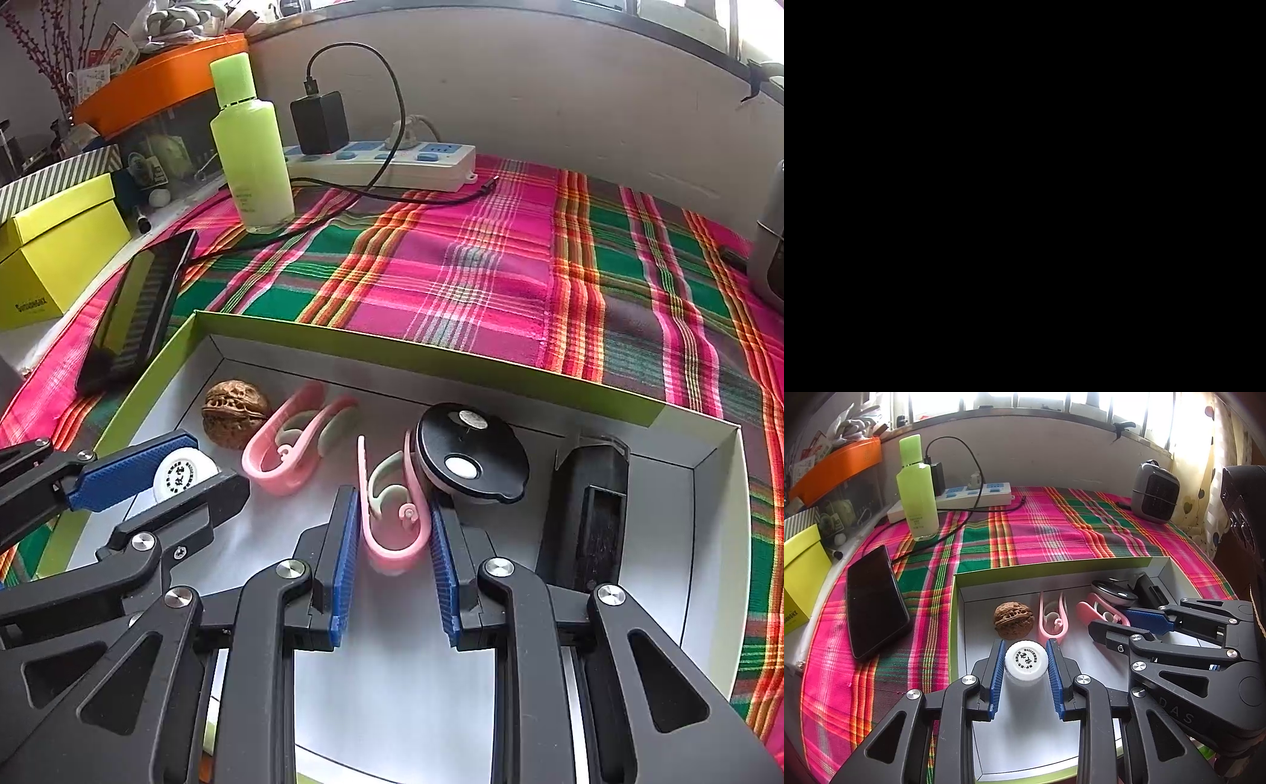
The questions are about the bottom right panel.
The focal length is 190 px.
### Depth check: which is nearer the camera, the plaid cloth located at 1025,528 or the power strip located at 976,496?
plaid cloth

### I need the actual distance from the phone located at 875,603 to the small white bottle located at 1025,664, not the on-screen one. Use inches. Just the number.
6.4

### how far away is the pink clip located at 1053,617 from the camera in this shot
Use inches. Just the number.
5.5

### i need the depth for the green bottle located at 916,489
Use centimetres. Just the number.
17.9

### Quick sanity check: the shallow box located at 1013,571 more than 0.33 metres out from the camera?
no

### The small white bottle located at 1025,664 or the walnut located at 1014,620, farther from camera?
walnut

